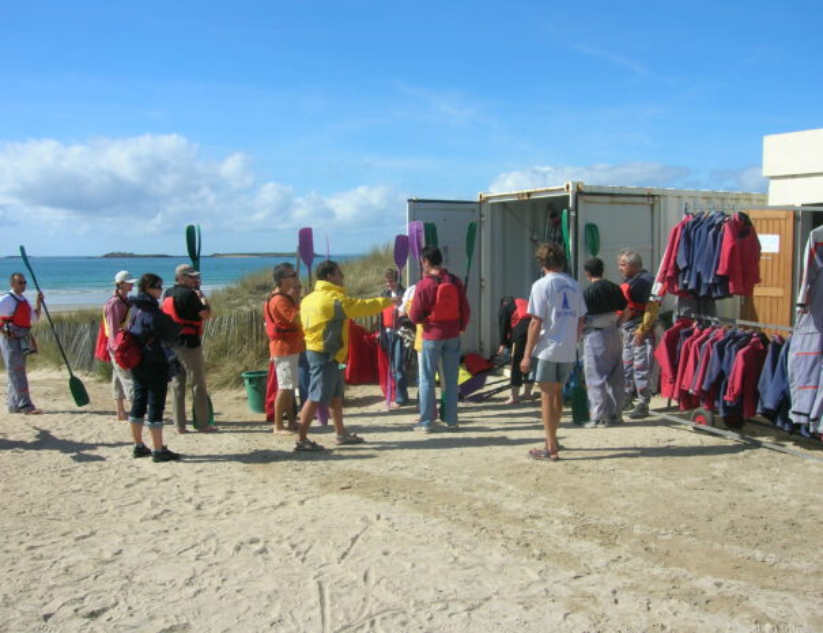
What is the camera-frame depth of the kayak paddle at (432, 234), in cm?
947.7
